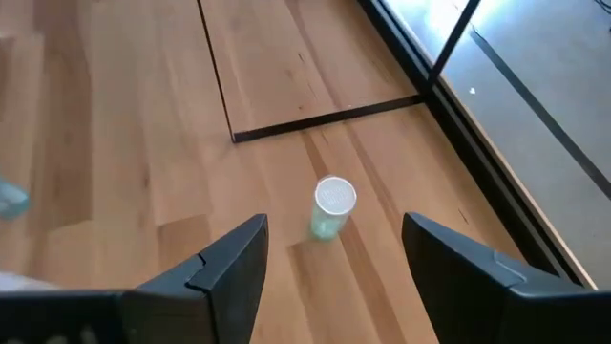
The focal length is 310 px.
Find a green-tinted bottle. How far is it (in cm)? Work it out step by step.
Pixel: (331, 207)
Edge pixels: (313, 206), (350, 211)
Apparent size = √((350 − 313)² + (211 − 206)²) = 37 px
True size ≈ 2.3 cm
Distance = focal length × true size ÷ apparent size = 310 × 2.3 ÷ 37 = 19.3 cm
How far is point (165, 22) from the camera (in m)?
0.351
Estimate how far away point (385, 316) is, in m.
0.220
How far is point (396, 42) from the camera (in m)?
0.352
